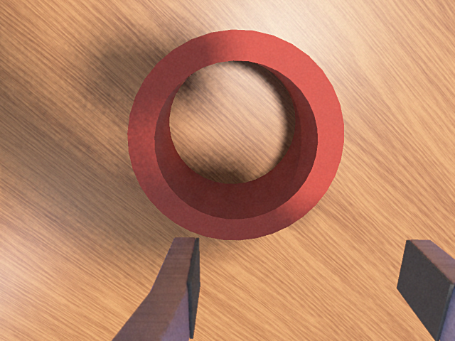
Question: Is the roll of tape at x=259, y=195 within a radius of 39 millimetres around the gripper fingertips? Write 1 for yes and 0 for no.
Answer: 0

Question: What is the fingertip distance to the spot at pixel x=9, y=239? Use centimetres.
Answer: 20.1 centimetres

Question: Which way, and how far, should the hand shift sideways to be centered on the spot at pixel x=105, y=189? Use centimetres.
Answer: left by 10.5 centimetres

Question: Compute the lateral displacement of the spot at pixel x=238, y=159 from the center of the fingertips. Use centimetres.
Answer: left by 2.0 centimetres

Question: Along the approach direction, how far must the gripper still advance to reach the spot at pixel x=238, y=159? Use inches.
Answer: 3.8 inches

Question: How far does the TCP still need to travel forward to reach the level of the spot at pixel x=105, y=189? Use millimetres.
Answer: 93 millimetres

